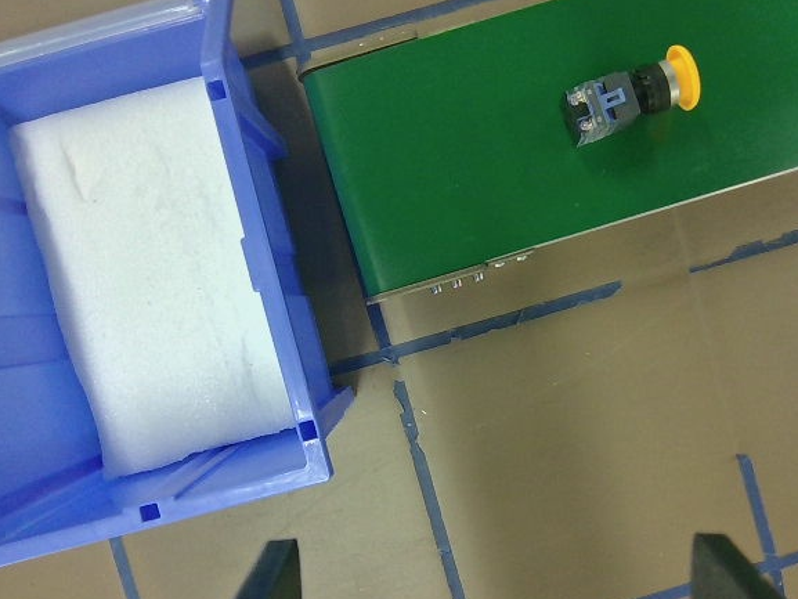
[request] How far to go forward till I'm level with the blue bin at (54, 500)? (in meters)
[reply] 0.241
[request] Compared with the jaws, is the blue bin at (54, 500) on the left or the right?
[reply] left
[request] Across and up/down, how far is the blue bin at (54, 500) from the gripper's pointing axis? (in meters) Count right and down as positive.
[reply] [-0.260, 0.082]
